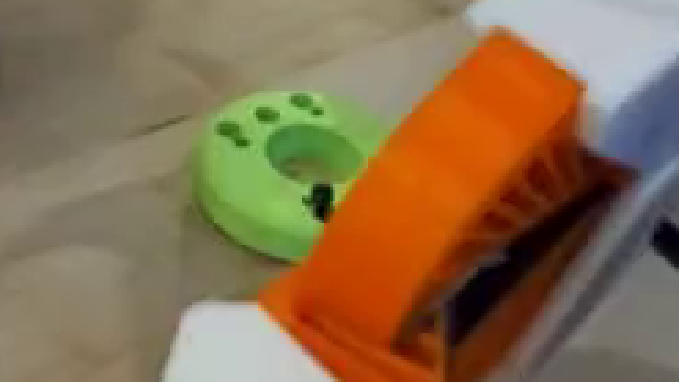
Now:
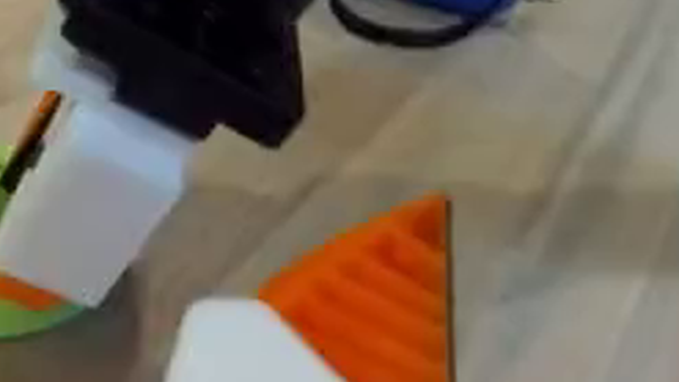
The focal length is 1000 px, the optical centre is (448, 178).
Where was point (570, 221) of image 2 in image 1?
out of view
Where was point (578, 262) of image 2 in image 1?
out of view
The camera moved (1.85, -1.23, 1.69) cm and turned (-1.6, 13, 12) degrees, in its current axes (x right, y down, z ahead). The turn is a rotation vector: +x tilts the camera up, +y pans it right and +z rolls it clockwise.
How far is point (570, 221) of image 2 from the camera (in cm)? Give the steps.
Match in image 1: out of view, so can't triangulate
Depth ≈ 46.9 cm
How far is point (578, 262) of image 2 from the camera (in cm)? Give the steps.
Match in image 1: out of view, so can't triangulate
Depth ≈ 44.7 cm
